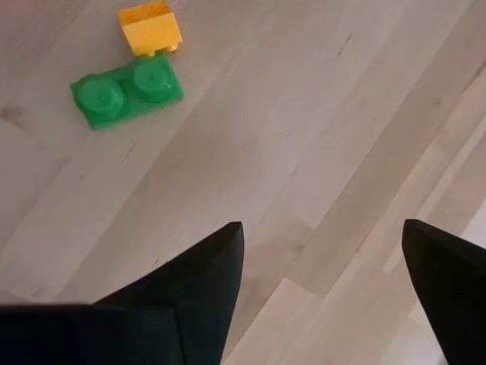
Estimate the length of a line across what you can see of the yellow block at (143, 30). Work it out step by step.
Physical size ≈ 3.2 cm
Endpoints: (124, 36), (176, 22)
Size in the image = √((176 − 124)² + (36 − 22)²) = 54 px
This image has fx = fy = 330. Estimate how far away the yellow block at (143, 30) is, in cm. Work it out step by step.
Distance = focal length × physical size / size in the image = 330 × 3.2 / 54 = 19.6 cm
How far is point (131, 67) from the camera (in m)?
0.204
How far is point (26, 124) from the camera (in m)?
0.217
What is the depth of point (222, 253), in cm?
8.5
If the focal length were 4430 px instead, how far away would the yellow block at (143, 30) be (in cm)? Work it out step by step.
Distance = focal length × physical size / size in the image = 4430 × 3.2 / 54 = 262.5 cm
